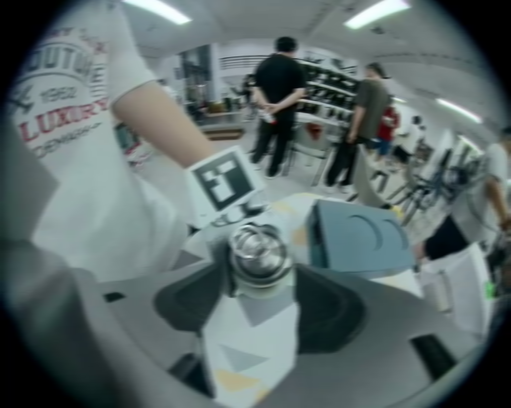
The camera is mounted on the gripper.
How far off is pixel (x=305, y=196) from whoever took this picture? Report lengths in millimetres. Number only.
362
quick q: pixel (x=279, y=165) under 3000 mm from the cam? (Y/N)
Y
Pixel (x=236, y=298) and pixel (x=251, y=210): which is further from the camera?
pixel (x=236, y=298)
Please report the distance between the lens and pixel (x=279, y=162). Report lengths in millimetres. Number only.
1462
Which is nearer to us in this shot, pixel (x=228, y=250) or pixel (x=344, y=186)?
pixel (x=228, y=250)
